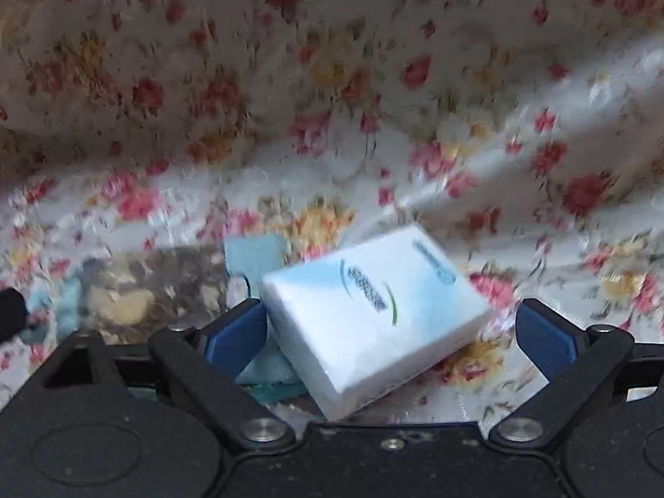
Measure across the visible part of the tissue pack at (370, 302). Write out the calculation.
True span ≈ 4.6 cm
Edges: (339, 249), (414, 376)
Span in pixels = √((414 − 339)² + (376 − 249)²) = 147 px
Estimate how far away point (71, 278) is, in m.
0.14
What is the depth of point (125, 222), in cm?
22.0
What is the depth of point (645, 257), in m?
0.20
